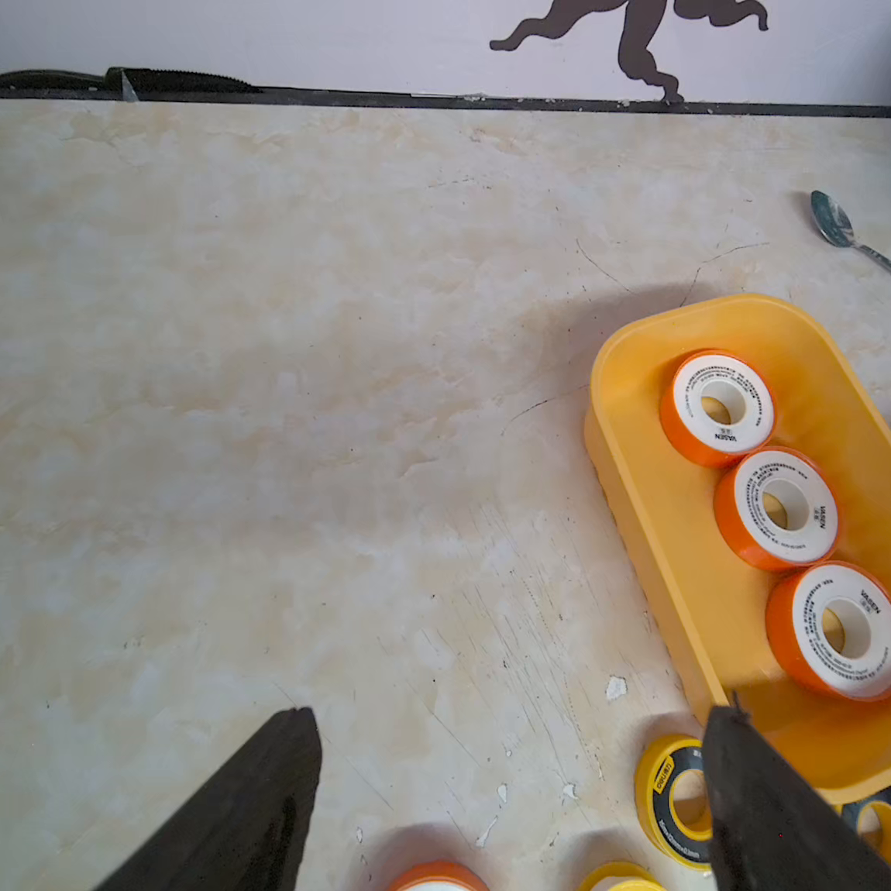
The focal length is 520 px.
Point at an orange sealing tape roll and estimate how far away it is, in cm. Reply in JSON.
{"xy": [774, 498], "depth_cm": 34.0}
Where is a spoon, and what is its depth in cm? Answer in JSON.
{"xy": [830, 218], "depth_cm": 42.8}
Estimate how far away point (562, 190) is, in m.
0.427
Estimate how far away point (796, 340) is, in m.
0.328
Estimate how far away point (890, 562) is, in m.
0.305
